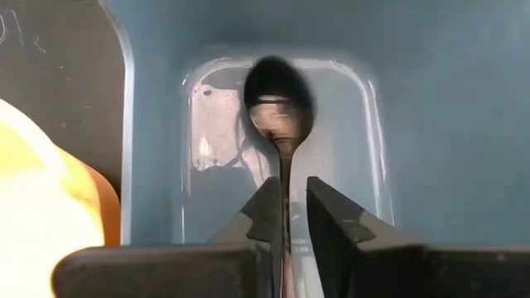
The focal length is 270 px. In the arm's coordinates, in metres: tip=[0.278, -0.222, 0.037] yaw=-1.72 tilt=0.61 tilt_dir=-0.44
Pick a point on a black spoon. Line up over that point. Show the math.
Black spoon: at (280, 94)
Where the gripper would land: (279, 196)
Offset right in the picture ≈ 0.000 m
Offset up in the picture ≈ 0.049 m
Picture right, in the arm's axes = (cos(yaw), sin(yaw)) = (cos(-1.72), sin(-1.72)) = (-0.149, -0.989)
Picture up, in the arm's axes = (-sin(yaw), cos(yaw)) = (0.989, -0.149)
Move = offset right × picture right + offset up × picture up = 0.000 × (-0.149, -0.989) + 0.049 × (0.989, -0.149) = (0.048, -0.007) m
Target = tip + move = (0.278, -0.222) + (0.048, -0.007) = (0.326, -0.229) m
Length of the move = √(0.048² + (-0.007)²) = 0.049 m
Lined up already (within 0.02 m)? 0.049 ≥ 0.02, so no
